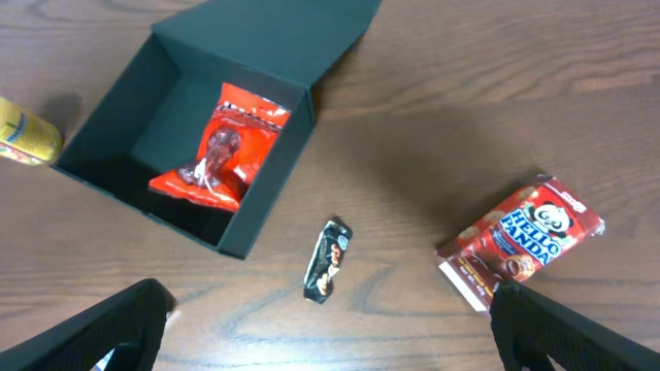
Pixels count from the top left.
The distance between the camera and the spot at pixel x=559, y=251 comes out to 30.3 centimeters.
The depth of the spot at pixel x=285, y=162 is 36.2 centimeters.
Out of the spot at pixel x=459, y=108 and the spot at pixel x=597, y=309, closest to the camera is the spot at pixel x=597, y=309.
The actual distance between the spot at pixel x=364, y=275 and the spot at pixel x=285, y=162 is close to 14.8 centimeters.
In this photo, of the spot at pixel x=364, y=275 and the spot at pixel x=481, y=42, the more distant one is the spot at pixel x=481, y=42.
